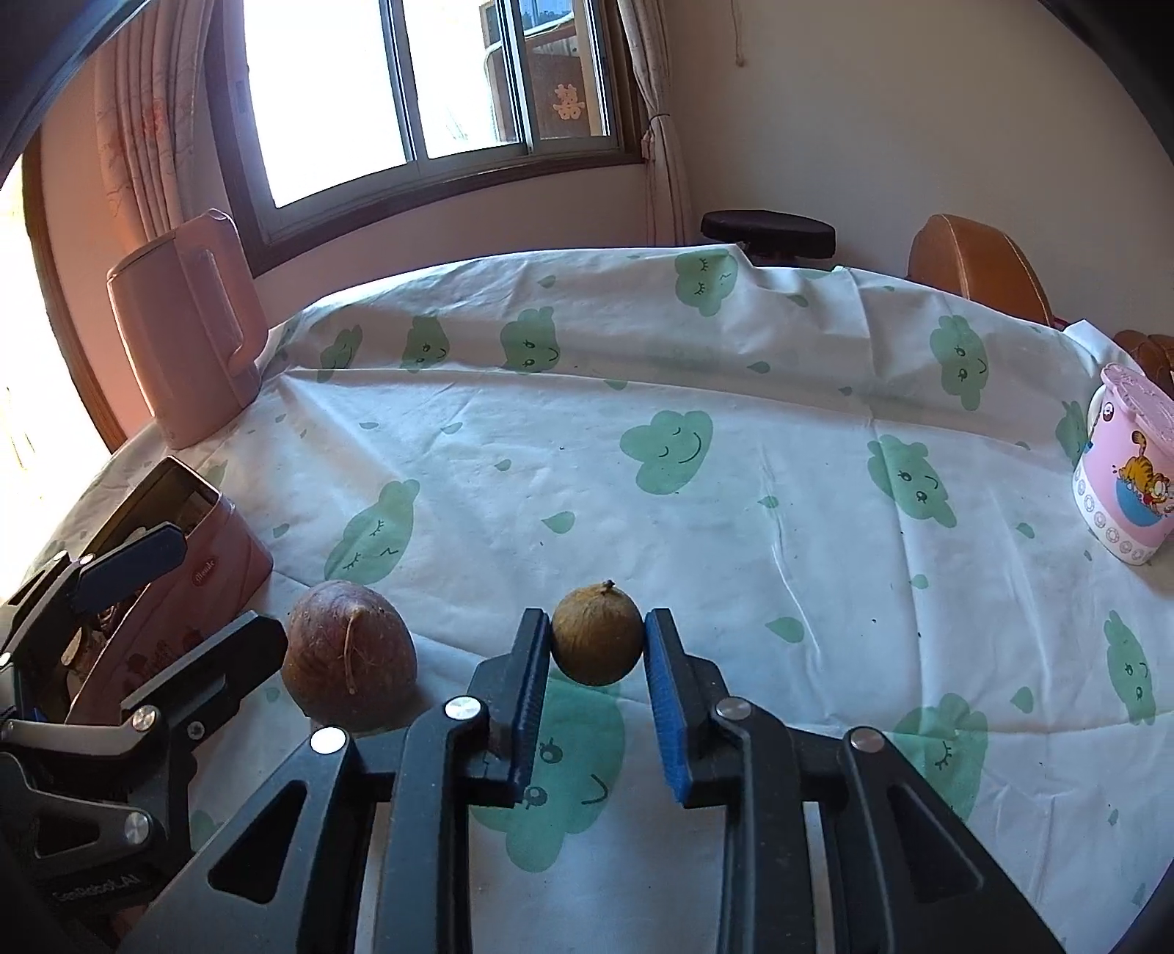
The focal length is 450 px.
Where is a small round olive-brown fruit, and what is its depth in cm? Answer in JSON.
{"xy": [596, 633], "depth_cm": 11.0}
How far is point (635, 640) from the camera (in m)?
0.113
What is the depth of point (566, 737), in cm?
12.4
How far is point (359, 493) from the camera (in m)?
0.219
